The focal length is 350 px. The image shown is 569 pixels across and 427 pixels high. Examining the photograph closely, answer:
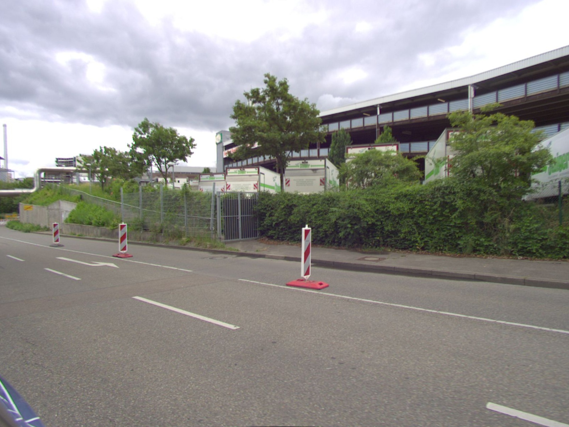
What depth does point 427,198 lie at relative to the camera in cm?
1227

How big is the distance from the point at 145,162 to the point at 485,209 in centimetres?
2559

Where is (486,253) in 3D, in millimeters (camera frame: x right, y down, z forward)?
(6128, 1191, 10761)

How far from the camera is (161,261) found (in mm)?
11634

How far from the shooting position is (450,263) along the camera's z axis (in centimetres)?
961

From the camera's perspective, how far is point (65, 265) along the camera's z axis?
35.0 feet

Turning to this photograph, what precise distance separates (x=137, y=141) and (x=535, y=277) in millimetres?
28054

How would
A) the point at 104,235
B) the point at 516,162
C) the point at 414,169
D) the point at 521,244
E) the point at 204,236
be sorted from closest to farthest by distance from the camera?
the point at 521,244 < the point at 516,162 < the point at 414,169 < the point at 204,236 < the point at 104,235

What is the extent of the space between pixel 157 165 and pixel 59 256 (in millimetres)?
18147

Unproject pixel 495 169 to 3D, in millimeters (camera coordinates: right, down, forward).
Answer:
(6661, -1337, 11167)

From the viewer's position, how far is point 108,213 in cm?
2642

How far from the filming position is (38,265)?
425 inches

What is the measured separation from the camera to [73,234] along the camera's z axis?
28.4 metres

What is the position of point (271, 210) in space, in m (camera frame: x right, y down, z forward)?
(-0.61, -0.12, 16.74)

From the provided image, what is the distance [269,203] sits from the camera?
54.5 feet

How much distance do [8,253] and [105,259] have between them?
19.1ft

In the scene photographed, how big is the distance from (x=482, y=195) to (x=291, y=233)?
25.7ft

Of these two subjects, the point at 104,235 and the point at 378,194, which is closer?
the point at 378,194

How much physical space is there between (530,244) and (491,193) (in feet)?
6.00

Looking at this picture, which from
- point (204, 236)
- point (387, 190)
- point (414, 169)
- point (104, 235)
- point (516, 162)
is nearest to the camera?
point (516, 162)

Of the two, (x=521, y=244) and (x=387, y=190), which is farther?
(x=387, y=190)

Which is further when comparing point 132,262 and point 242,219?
point 242,219

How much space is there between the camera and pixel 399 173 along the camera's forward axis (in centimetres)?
1415
